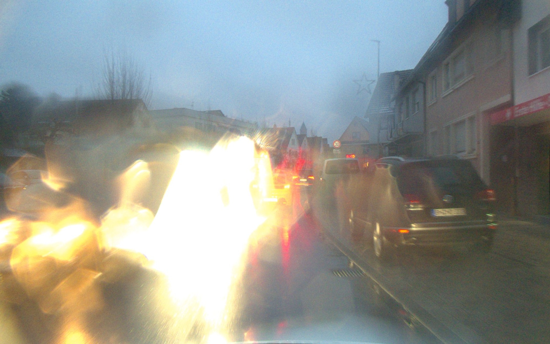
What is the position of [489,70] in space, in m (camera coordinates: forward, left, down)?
(16.63, -7.55, -3.37)

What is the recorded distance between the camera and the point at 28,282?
19.9ft

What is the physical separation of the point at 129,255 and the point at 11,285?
2272mm

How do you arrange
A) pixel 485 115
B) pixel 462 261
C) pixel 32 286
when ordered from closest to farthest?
pixel 32 286, pixel 462 261, pixel 485 115

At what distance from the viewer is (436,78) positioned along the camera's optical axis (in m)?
25.3

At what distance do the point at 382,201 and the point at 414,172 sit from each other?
2.54 ft

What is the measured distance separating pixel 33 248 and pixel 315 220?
9.23 m

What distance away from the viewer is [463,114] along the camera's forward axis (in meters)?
19.6

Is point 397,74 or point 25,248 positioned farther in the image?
point 397,74

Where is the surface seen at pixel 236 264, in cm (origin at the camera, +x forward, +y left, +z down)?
(786, 73, 154)

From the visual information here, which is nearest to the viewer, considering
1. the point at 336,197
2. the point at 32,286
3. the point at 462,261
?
the point at 32,286

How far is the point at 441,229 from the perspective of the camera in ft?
23.4

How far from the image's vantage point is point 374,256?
8312 millimetres

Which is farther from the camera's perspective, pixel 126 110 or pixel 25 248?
pixel 126 110

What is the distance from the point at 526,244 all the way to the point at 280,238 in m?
9.83

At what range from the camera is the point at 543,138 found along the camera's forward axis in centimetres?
1292

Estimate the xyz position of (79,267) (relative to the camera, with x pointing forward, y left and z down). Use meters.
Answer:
(6.33, 2.74, 1.29)

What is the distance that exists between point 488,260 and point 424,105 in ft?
66.1

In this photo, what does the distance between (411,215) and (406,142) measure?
2436 centimetres

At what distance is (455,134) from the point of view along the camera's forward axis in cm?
2116

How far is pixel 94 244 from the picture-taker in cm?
650

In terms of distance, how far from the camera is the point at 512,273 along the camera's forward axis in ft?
21.6

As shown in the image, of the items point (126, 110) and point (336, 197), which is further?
point (126, 110)
